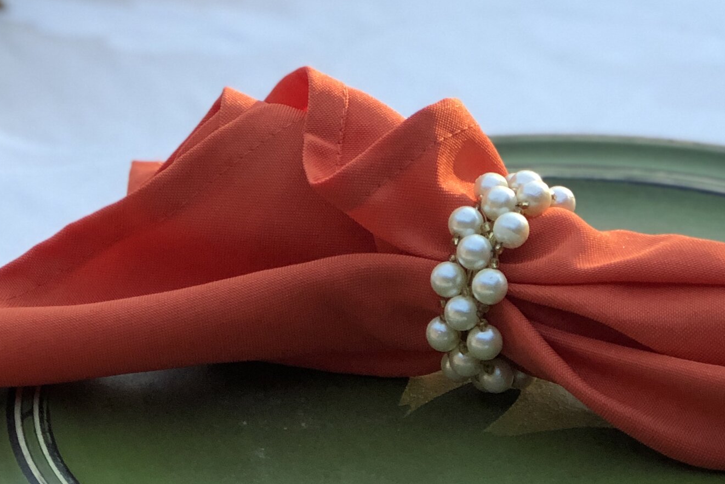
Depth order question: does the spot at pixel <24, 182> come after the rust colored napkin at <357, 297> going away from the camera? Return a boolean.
True

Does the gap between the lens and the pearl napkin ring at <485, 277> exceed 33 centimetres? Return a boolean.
True

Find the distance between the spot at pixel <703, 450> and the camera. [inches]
29.5 inches.

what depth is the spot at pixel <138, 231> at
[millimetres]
819 millimetres.

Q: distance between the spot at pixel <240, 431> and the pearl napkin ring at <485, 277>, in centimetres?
7.3 centimetres.

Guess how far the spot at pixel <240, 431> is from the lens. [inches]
30.4 inches.

